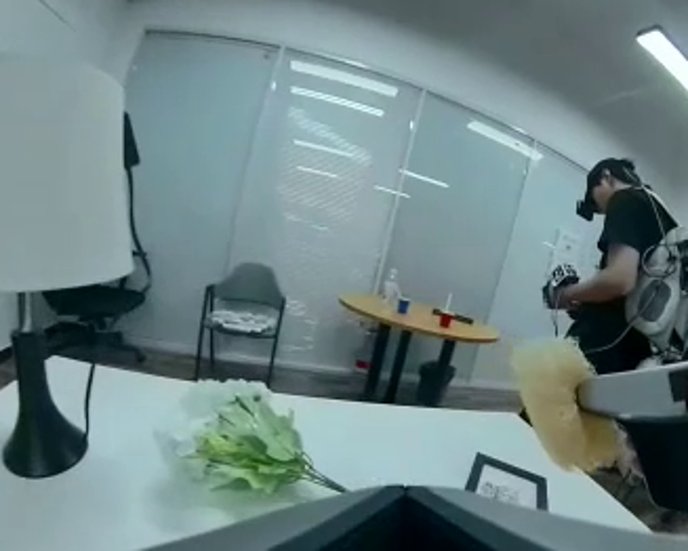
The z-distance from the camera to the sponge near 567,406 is 17 centimeters.
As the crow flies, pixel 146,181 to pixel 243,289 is 108 centimeters.
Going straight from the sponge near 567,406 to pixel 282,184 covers 229 centimeters.
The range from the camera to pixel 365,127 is 227 centimeters.
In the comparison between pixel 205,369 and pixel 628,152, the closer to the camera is pixel 205,369.
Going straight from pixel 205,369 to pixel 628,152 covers 421 centimeters.
